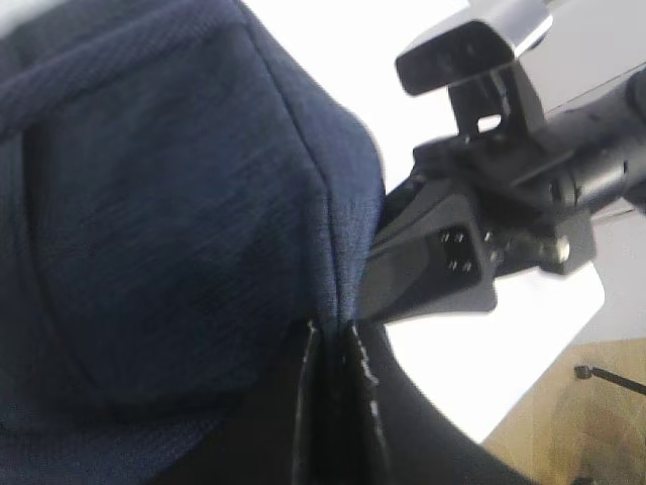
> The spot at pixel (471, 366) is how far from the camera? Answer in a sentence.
The spot at pixel (471, 366) sits 0.557 metres from the camera.
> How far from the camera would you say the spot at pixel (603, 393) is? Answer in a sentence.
Seen from the camera, the spot at pixel (603, 393) lies at a depth of 1.921 metres.
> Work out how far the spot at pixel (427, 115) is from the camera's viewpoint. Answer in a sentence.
Seen from the camera, the spot at pixel (427, 115) lies at a depth of 0.627 metres.
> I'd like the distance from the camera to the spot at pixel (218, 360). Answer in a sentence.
Relative to the camera, the spot at pixel (218, 360) sits at a depth of 0.126 metres.
